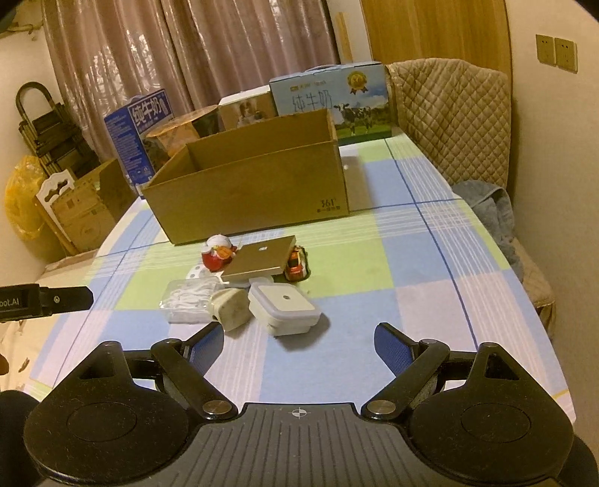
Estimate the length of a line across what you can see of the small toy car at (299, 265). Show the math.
Real span ≈ 3.1 cm
Edge pixels: (287, 261), (309, 269)
Span in the image = √((309 − 287)² + (269 − 261)²) = 23 px
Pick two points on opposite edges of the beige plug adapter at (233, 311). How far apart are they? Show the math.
Real span ≈ 4.8 cm
Edge pixels: (221, 289), (241, 325)
Span in the image = √((241 − 221)² + (325 − 289)²) = 41 px
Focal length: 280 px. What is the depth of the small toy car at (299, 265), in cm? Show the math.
Depth = focal length × real span ÷ span in the image = 280 × 3.1 ÷ 23 = 37.7 cm
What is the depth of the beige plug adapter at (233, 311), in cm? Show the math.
Depth = focal length × real span ÷ span in the image = 280 × 4.8 ÷ 41 = 32.8 cm
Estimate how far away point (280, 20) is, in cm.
106.1
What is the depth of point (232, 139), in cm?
55.1
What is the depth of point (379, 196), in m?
0.459
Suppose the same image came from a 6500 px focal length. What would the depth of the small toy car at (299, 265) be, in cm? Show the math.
Depth = focal length × real span ÷ span in the image = 6500 × 3.1 ÷ 23 = 876.1 cm
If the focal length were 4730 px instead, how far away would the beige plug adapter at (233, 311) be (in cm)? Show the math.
Depth = focal length × real span ÷ span in the image = 4730 × 4.8 ÷ 41 = 553.8 cm
